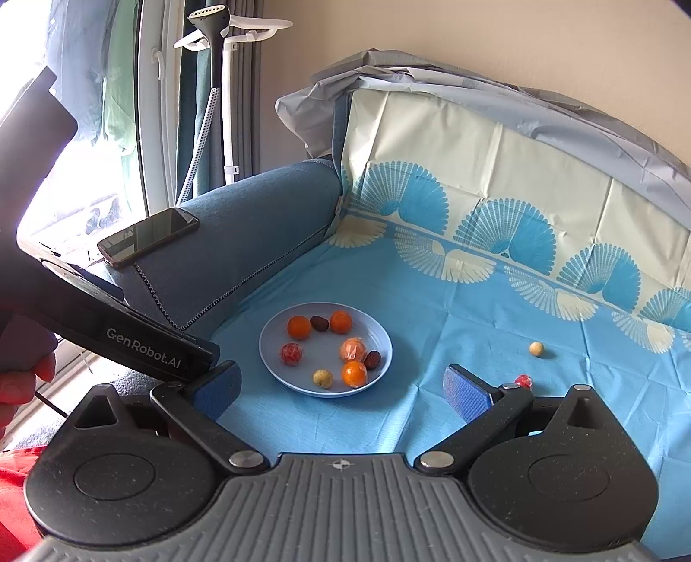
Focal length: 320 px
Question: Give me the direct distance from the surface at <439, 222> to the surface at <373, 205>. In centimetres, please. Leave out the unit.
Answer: 17.8

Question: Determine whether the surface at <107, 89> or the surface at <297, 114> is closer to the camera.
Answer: surface at <297, 114>

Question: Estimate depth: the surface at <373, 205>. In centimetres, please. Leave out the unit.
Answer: 83.5

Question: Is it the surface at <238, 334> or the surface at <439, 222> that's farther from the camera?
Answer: surface at <439, 222>

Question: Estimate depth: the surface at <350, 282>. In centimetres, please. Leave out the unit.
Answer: 66.8

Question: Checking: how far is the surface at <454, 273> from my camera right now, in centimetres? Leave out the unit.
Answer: 72.7

